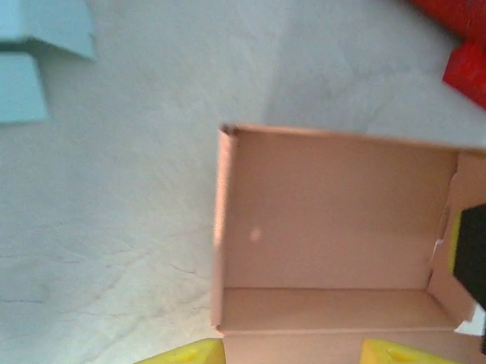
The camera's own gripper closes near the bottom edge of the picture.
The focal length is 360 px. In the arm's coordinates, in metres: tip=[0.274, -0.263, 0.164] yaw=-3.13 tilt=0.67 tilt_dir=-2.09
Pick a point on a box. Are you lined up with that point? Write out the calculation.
Box: at (335, 223)
Spot straight below the gripper: (215, 307)
Gap right in the image ≈ 0.074 m
Gap up in the image ≈ 0.048 m
Image right, in the arm's axes = (cos(yaw), sin(yaw)) = (cos(-3.13), sin(-3.13)) = (-1.000, -0.012)
Image up, in the arm's axes = (-sin(yaw), cos(yaw)) = (0.012, -1.000)
Move = gap right × image right + gap up × image up = 0.074 × (-1.000, -0.012) + 0.048 × (0.012, -1.000) = (-0.073, -0.049) m
Goal = tip + move = (0.274, -0.263) + (-0.073, -0.049) = (0.201, -0.312) m
Length of the move = √((-0.073)² + (-0.049)²) = 0.088 m
Lined up (within 0.02 m)? 0.088 ≥ 0.02, so no
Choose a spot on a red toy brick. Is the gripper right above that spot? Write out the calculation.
Red toy brick: at (474, 71)
Spot straight below the gripper: (215, 307)
Gap right in the image ≈ 0.209 m
Gap up in the image ≈ 0.179 m
Image right, in the arm's axes = (cos(yaw), sin(yaw)) = (cos(-3.13), sin(-3.13)) = (-1.000, -0.012)
Image up, in the arm's axes = (-sin(yaw), cos(yaw)) = (0.012, -1.000)
Move = gap right × image right + gap up × image up = 0.209 × (-1.000, -0.012) + 0.179 × (0.012, -1.000) = (-0.207, -0.182) m
Goal = tip + move = (0.274, -0.263) + (-0.207, -0.182) = (0.067, -0.445) m
Length of the move = √((-0.207)² + (-0.182)²) = 0.276 m
Lined up (within 0.02 m)? 0.276 ≥ 0.02, so no
